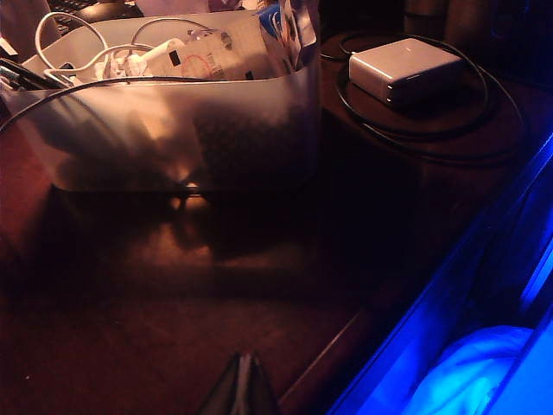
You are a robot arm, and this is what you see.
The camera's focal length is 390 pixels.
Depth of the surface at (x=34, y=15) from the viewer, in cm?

The surface at (x=34, y=15) lies at roughly 46.0 centimetres from the camera.

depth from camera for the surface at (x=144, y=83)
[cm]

Seen from the camera, the surface at (x=144, y=83) lies at a depth of 24.7 centimetres.

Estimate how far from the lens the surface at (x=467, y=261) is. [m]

The surface at (x=467, y=261) lies at roughly 0.267 metres from the camera.

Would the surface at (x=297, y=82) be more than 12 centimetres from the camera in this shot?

Yep

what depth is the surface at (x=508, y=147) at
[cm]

Seen from the camera, the surface at (x=508, y=147) lies at a depth of 30.3 centimetres.

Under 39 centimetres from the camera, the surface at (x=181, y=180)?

Yep

